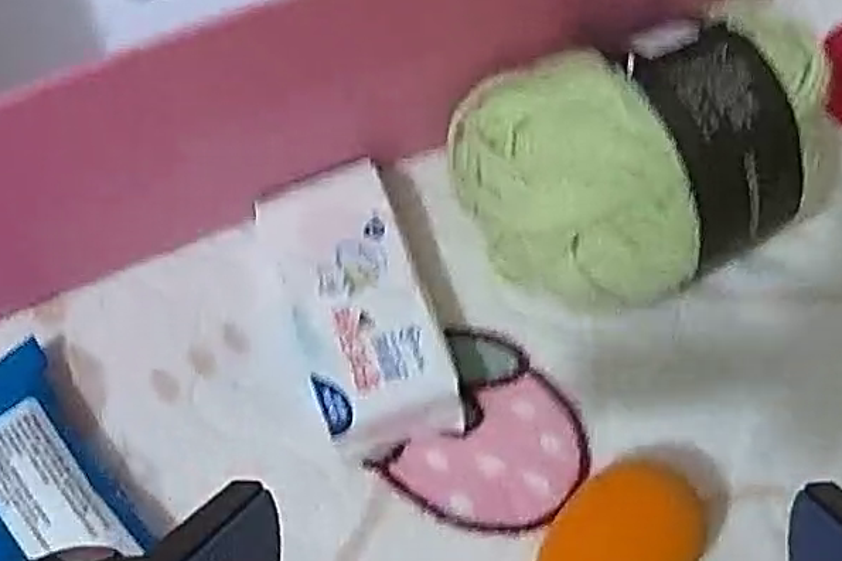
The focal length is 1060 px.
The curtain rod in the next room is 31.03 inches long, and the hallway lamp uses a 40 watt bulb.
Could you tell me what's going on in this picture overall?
Several small items are laid out on a pale, printed cloth, including a ball of green yarn, a white carton, a blue packet and a smooth orange object. A pink surface runs along the upper left. The tips of a dark gripper show at the bottom of the view.
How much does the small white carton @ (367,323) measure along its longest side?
8.4 centimeters
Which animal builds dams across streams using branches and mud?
Beavers build dams out of branches and mud.
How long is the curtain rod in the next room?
The curtain rod is 31.03 inches long.
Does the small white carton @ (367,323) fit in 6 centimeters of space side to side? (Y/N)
Y
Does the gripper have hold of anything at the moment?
No, its dark jaws are open and aren't holding anything.
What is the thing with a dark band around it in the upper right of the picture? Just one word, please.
Yarn
